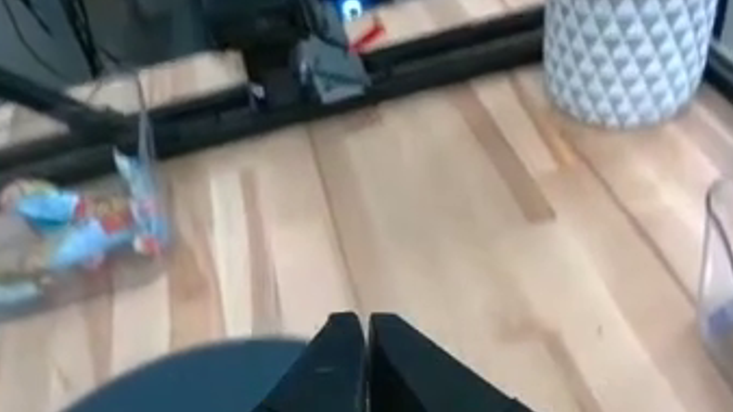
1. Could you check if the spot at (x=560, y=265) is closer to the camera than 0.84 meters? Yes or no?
Yes.
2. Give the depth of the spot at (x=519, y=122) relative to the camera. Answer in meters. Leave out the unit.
0.644
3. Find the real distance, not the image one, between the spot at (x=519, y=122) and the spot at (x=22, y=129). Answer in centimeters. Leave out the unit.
47.9
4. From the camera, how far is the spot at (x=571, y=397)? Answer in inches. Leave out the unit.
17.3
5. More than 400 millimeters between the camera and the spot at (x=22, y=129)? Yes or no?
Yes.
